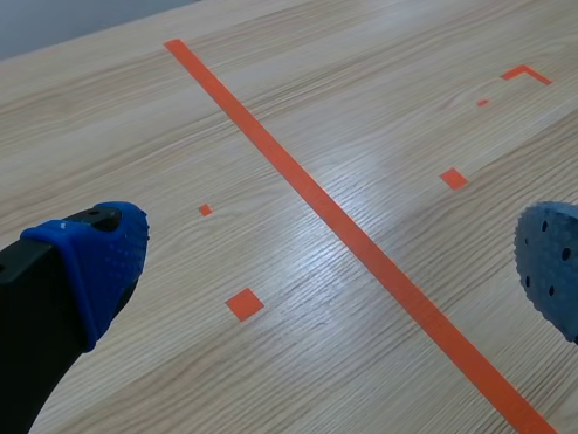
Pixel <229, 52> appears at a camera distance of 508 millimetres.
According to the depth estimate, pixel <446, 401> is 290 millimetres from the camera.
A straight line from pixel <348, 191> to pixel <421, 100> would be 153 millimetres long.
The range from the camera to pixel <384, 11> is 572 millimetres.
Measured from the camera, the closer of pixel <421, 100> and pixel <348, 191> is pixel <348, 191>.
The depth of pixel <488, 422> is 283 millimetres.
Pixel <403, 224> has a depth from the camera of 372 millimetres.
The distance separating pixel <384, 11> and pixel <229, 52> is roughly 212 millimetres.
